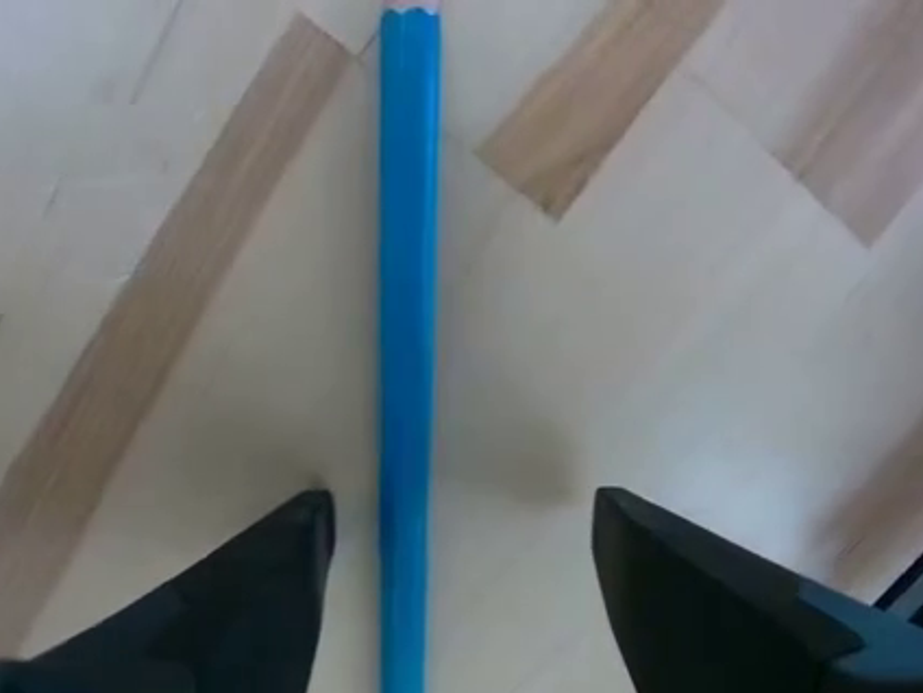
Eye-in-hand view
Lining up the fingers on the blue pencil means moving them 0.8 centimetres to the left and 2.9 centimetres up.
